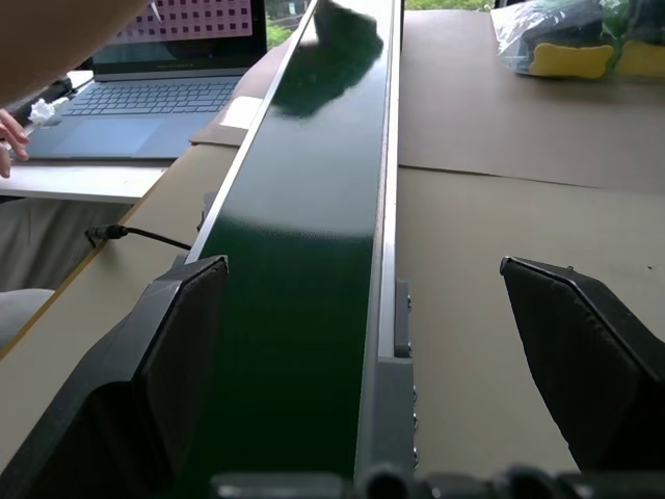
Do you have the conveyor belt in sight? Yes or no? Yes.
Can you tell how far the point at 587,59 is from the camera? 0.390m.
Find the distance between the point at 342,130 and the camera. 0.226m.
